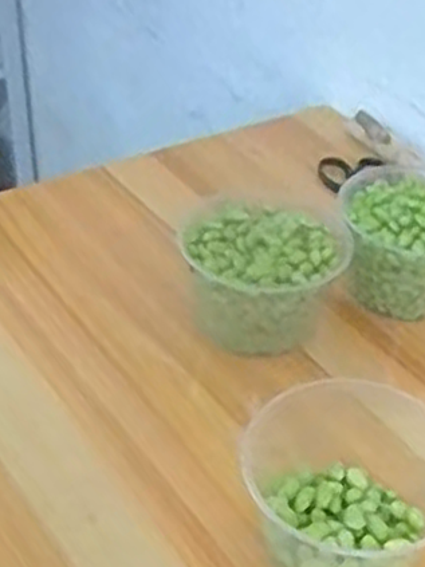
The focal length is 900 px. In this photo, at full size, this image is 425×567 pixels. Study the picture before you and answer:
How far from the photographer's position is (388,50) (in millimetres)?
850

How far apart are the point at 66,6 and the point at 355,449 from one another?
1.096 m

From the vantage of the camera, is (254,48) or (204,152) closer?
(204,152)

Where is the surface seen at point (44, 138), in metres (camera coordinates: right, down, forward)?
(-0.281, -0.243, 1.574)

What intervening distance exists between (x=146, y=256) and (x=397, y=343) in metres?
0.189

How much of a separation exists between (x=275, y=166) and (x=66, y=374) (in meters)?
0.320

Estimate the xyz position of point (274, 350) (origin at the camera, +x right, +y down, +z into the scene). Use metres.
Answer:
(0.042, 0.046, 0.607)

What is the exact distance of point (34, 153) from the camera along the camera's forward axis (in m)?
1.600

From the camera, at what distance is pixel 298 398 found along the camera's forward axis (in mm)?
486

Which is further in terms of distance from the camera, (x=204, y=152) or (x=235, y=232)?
(x=204, y=152)

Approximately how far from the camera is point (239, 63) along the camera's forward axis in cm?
105.3

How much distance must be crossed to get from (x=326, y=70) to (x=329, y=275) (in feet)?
1.397

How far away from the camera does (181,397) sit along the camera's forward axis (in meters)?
0.603

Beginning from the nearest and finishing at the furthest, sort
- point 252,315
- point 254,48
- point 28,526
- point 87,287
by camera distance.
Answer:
point 28,526
point 252,315
point 87,287
point 254,48

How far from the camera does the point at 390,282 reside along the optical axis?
615 millimetres

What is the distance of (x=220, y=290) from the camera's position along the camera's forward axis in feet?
1.872

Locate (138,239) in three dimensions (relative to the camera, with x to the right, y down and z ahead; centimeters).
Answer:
(-5.2, -3.1, 65.9)

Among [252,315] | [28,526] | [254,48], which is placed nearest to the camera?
[28,526]

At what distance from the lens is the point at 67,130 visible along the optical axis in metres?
1.565

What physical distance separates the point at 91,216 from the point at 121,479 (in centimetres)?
24.2

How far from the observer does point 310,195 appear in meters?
0.795

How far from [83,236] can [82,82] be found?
2.884 feet

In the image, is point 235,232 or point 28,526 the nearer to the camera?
point 28,526
